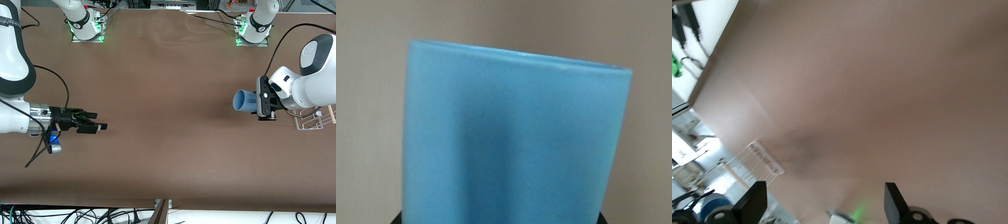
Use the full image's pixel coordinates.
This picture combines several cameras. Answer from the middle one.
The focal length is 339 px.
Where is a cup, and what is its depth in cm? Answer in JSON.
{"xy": [514, 176], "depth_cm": 9.1}
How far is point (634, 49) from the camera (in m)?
0.52
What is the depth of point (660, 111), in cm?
52.4
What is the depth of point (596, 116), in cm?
9.3
